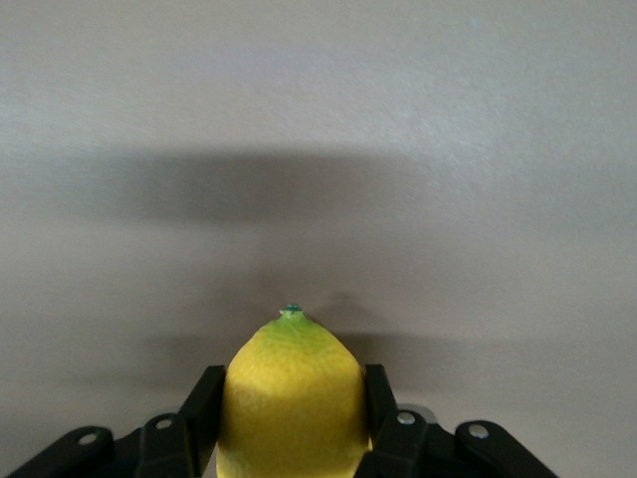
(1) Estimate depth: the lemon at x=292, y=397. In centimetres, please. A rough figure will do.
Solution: Approx. 13 cm
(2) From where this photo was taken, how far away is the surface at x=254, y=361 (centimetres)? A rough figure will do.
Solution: Approx. 14 cm
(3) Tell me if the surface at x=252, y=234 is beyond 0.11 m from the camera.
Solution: Yes
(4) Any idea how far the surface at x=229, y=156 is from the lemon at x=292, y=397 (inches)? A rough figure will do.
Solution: Approx. 4 in
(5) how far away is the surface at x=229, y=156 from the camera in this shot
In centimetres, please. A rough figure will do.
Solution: Approx. 16 cm
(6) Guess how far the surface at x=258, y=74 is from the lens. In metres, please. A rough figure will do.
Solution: Approx. 0.15 m
